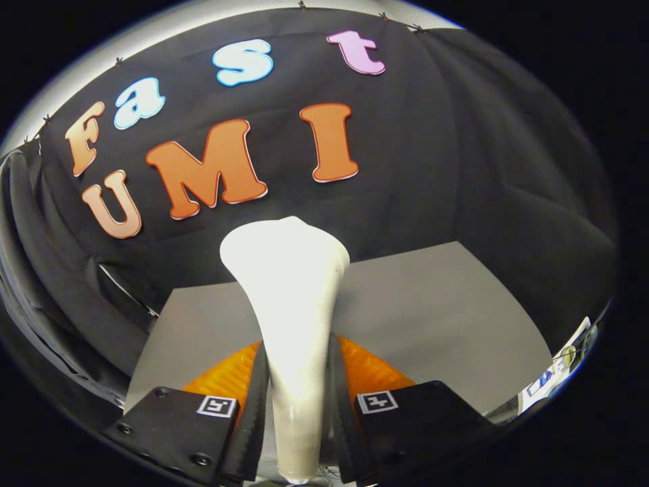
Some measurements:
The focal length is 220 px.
1. So how far is the point at (372, 331) from the point at (190, 339) (meters)? Digits only.
0.241
2. Guess how far the point at (359, 331) is from the lens. I need it in meters. Digits only.
0.248
3. Are the camera and the black cloth wall at pixel (468, 169) separated by more than 0.3 m?
yes
4. How far back from the lens is the point at (190, 339) (meters)? Digits only.
0.233
5. From this vantage point, how far off is the point at (372, 331) (meters)? Digits only.
0.245
6. What's the front-to-back distance from the point at (266, 358) to the point at (137, 118), relative to the camera (meters)? Digits only.
0.314
